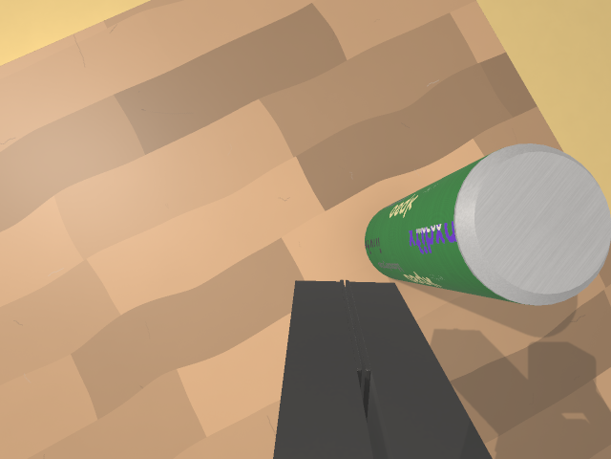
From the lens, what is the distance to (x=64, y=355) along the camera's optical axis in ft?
0.723

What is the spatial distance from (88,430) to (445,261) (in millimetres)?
243

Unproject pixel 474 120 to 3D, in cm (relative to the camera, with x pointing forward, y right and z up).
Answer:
(25.1, 12.5, 8.1)

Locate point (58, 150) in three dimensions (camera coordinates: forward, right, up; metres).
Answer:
(0.231, -0.168, 0.054)

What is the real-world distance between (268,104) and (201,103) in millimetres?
47

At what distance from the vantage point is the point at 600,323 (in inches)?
9.58

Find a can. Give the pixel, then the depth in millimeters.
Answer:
(499, 229), 105 millimeters

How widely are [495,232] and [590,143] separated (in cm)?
114.2

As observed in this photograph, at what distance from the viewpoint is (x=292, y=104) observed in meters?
0.243

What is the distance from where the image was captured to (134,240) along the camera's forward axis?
0.229m

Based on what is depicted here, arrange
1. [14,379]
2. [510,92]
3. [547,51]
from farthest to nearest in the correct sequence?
[547,51]
[510,92]
[14,379]

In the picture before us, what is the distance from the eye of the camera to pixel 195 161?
0.774 ft

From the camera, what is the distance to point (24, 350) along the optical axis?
21.9 cm

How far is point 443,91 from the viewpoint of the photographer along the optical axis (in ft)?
0.824

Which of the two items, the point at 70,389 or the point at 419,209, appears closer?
the point at 419,209

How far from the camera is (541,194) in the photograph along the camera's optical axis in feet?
0.351

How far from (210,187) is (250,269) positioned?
0.206 feet

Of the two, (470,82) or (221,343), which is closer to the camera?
(221,343)
